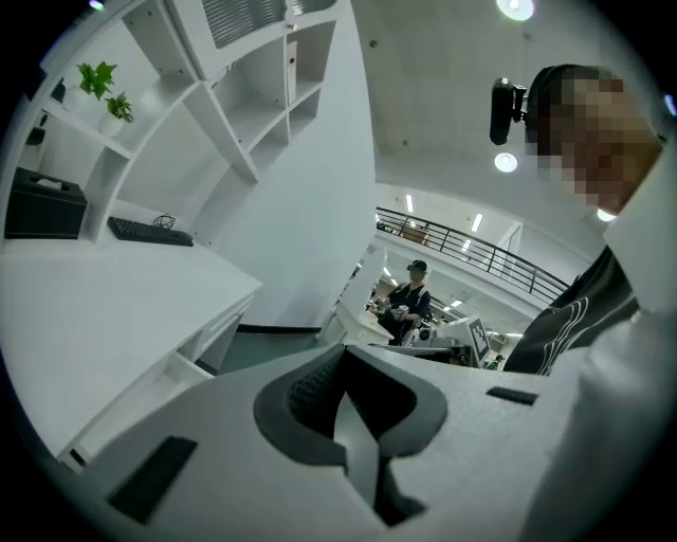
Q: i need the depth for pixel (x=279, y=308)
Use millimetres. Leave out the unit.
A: 1662
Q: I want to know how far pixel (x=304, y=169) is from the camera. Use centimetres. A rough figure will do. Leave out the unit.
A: 110
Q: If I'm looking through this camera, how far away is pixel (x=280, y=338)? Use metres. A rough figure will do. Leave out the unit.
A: 1.77
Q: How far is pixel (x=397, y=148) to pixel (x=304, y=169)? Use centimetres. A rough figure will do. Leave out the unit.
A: 485
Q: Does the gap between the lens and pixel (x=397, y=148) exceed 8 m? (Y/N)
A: N.
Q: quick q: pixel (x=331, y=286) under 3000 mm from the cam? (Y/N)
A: Y.
